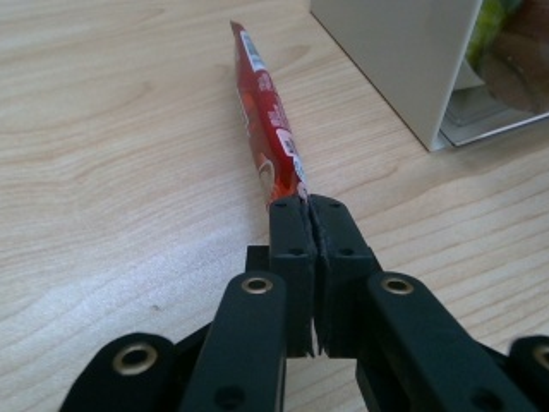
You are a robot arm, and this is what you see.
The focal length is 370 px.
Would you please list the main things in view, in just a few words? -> Black gripper, red packet, pale container, wooden surface
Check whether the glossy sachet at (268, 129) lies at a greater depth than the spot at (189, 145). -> no
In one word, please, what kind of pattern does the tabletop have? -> Woodgrain
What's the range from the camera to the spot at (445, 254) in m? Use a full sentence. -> The spot at (445, 254) sits 0.155 metres from the camera.
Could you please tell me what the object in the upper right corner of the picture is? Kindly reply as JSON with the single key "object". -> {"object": "light-coloured open box or container"}
